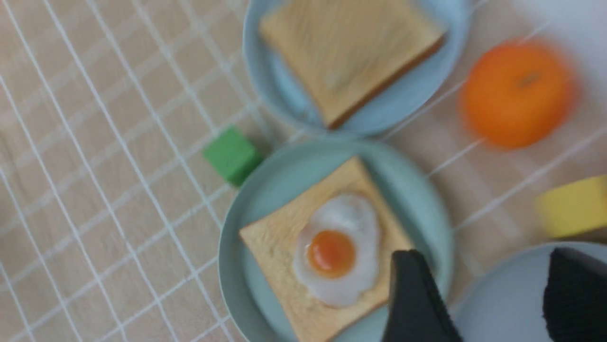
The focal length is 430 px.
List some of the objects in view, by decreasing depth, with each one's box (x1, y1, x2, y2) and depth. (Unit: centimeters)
light blue plate: [243, 0, 469, 135], 38.6 cm
light blue plate: [219, 137, 454, 342], 36.1 cm
bread slice: [239, 157, 413, 342], 35.5 cm
green block: [203, 127, 263, 187], 35.3 cm
bread slice: [259, 0, 444, 129], 35.1 cm
fried egg: [293, 194, 380, 307], 33.6 cm
white plate: [453, 242, 607, 342], 33.1 cm
yellow block: [538, 175, 607, 238], 30.4 cm
orange fruit: [461, 41, 576, 149], 29.8 cm

